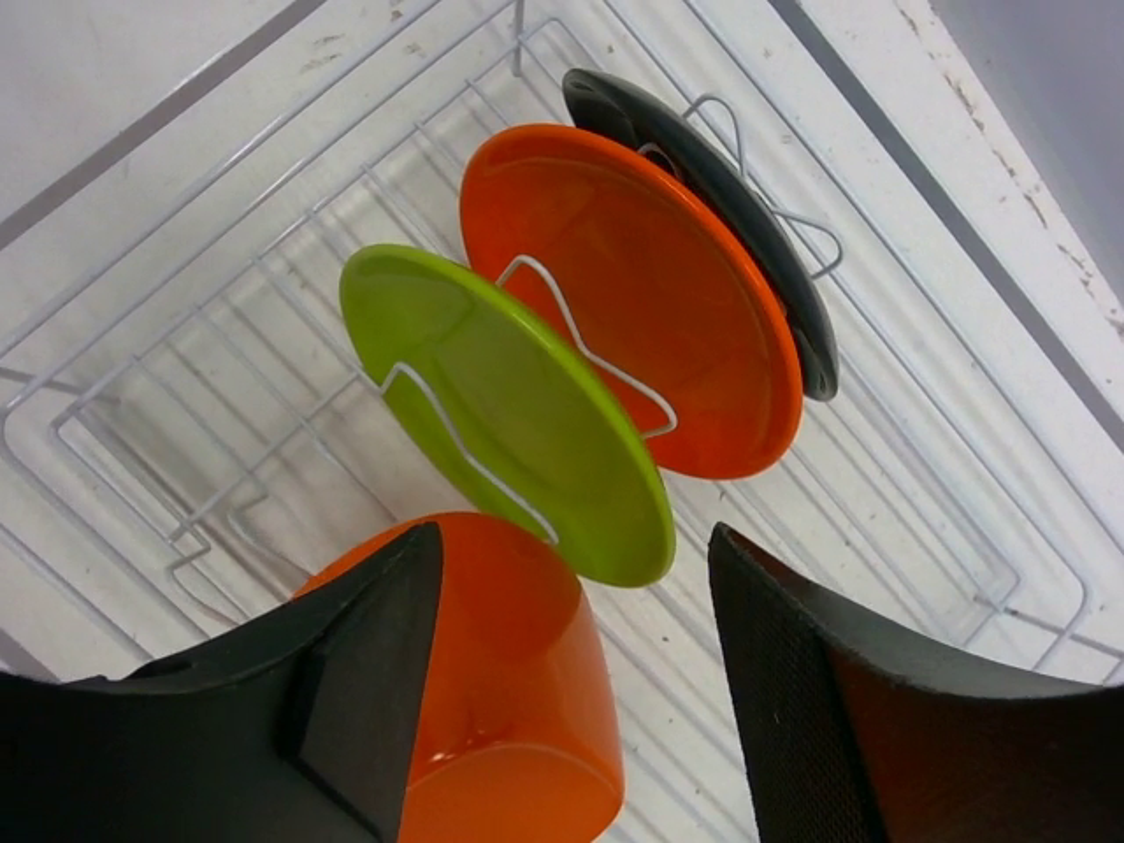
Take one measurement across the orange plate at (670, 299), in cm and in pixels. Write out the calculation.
Physical size ≈ 13.7 cm
Edge pixels: (496, 138), (788, 446)
Size in the image = √((788 - 496)² + (446 - 138)²) = 424 px
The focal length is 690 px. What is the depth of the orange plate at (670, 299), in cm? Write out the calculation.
Distance = focal length · physical size / size in the image = 690 · 13.7 / 424 = 22.3 cm
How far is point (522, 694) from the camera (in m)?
0.187
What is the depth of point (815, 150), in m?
0.346
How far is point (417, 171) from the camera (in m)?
0.312
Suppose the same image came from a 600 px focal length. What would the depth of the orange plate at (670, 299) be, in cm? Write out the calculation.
Distance = focal length · physical size / size in the image = 600 · 13.7 / 424 = 19.4 cm
